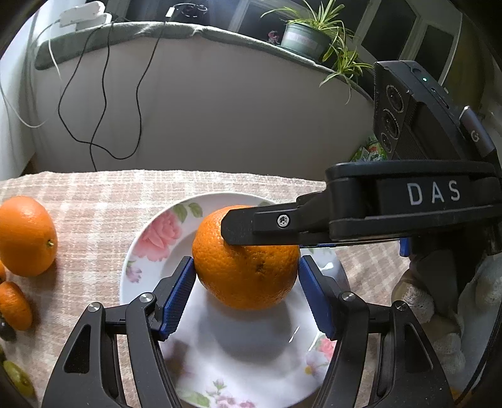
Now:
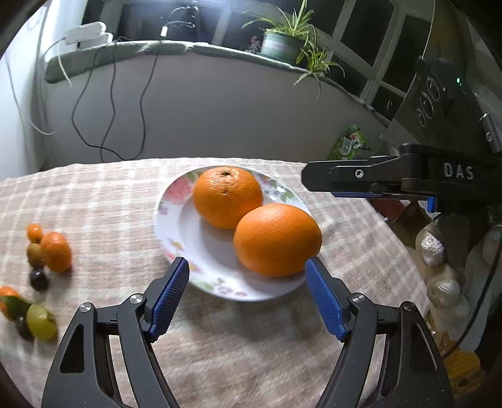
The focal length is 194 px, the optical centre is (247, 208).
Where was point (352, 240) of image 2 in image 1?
[379, 289]
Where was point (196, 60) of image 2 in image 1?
[205, 46]
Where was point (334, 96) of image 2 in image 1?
[358, 102]
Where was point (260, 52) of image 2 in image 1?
[281, 45]
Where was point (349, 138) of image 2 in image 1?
[368, 149]
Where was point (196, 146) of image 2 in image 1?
[199, 147]
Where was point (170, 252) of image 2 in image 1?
hidden
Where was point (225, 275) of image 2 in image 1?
[225, 371]
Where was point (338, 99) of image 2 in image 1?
[362, 107]
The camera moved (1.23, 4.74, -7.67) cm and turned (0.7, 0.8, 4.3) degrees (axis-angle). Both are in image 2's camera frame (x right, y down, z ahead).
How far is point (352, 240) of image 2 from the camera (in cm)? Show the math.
In image 1: (379, 289)
Lens distortion: too large to triangulate
Estimated depth ≈ 27.3 cm
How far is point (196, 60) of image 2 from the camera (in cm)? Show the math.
In image 1: (205, 46)
Lens distortion: too large to triangulate
Estimated depth ≈ 38.5 cm
